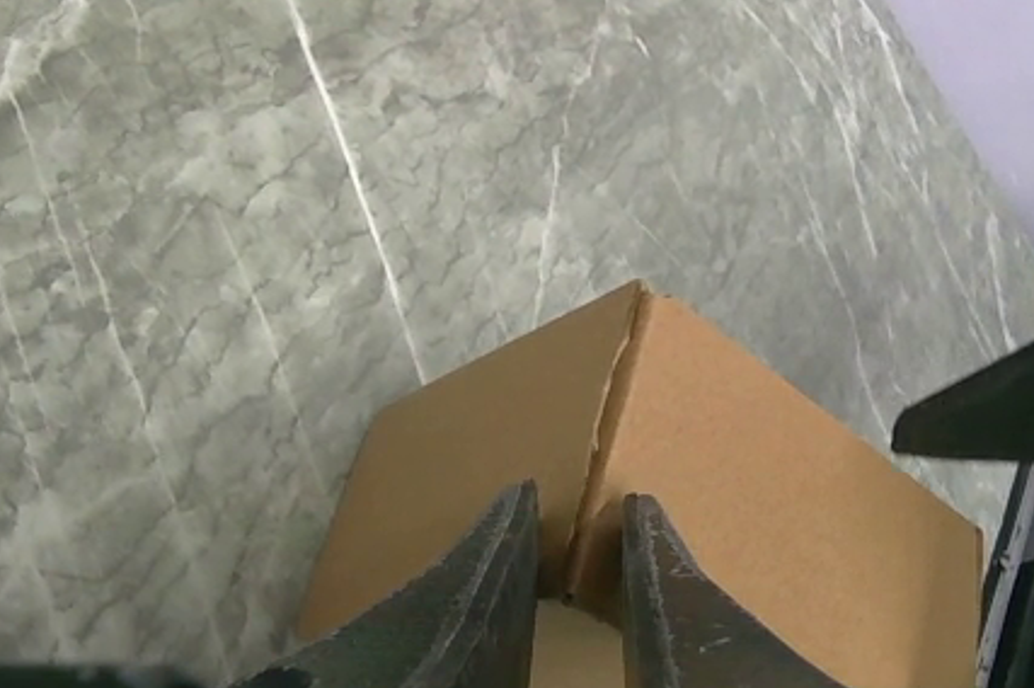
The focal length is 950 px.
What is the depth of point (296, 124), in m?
0.257
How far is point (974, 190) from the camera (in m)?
0.571
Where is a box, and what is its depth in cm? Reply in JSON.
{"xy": [628, 396], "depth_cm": 15.7}
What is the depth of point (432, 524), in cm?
18.3
